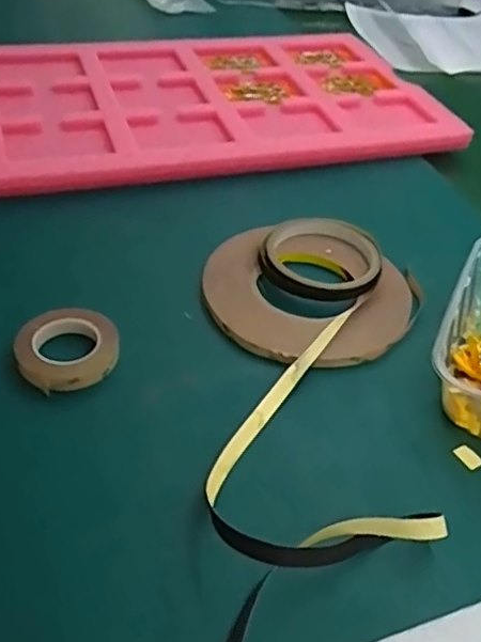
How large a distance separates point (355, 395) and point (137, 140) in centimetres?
32.7

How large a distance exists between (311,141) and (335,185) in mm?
49

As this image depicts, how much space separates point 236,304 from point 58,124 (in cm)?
31.2

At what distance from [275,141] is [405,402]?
300 mm

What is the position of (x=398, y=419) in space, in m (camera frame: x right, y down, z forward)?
(0.100, 0.062, 0.403)

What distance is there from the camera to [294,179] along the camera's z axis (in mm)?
613

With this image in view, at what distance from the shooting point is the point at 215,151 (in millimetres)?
583

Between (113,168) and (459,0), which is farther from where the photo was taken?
(459,0)

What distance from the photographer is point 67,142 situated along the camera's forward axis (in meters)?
0.588

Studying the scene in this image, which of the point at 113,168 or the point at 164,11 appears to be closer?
the point at 113,168

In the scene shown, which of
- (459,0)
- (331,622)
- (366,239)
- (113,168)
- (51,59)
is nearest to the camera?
(331,622)

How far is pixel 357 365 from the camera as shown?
42.8 centimetres

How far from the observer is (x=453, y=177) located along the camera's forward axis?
0.679 metres

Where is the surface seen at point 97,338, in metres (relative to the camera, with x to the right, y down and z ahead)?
(-0.093, 0.011, 0.414)

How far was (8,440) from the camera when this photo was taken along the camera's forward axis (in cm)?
37.0

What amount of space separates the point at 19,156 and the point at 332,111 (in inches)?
12.77

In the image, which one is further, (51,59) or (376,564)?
(51,59)

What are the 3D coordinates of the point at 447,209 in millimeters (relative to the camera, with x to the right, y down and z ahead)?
(218, -117, 661)

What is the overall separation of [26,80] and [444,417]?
1.913ft

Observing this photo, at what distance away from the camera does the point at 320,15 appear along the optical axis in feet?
3.266

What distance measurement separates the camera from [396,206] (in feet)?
2.102

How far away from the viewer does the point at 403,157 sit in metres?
0.657

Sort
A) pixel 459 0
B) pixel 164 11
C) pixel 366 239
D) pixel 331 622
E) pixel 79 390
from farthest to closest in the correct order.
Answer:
pixel 459 0, pixel 164 11, pixel 366 239, pixel 79 390, pixel 331 622
